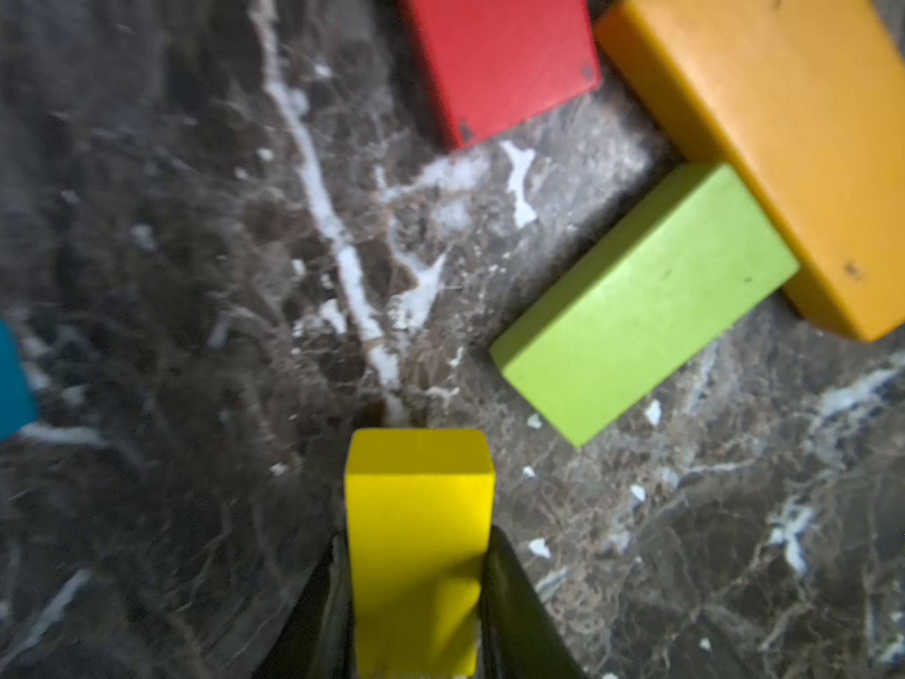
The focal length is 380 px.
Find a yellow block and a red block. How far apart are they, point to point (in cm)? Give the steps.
Yellow block: at (419, 475), depth ≈ 7.6 cm
Red block: at (506, 55), depth ≈ 7.0 cm
Gap in the image plane ≈ 7.6 cm
Depth gap = 7.6 − 7.0 = 0.6 cm
Total distance = √(gap in the image plane² + depth gap²) = √(7.6² + 0.6²) = 7.6 cm
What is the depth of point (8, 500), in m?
0.12
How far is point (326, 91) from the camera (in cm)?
8.6
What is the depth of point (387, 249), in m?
0.10
